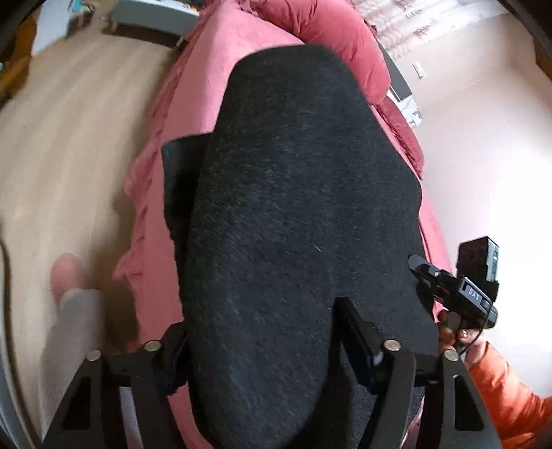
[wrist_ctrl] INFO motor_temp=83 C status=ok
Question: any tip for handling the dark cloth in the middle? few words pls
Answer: Pinch a fold and lift gently

Question: How far is point <221, 378> from where the picture was taken (millimeters)? Leave out the unit.
Answer: 60

Question: what depth is point <225, 388> at
Measure in millimeters. Leave out the unit.
Answer: 58

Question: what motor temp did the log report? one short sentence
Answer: The log reported a motor temp of 83 C.

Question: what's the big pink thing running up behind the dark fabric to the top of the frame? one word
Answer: Bed

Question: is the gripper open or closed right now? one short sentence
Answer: The gripper is open, with its two jaws spread apart.

Question: Is point <340, 316> nearer the camera than the pink bed at <209, 86>, or is it the reverse?
Answer: point <340, 316>

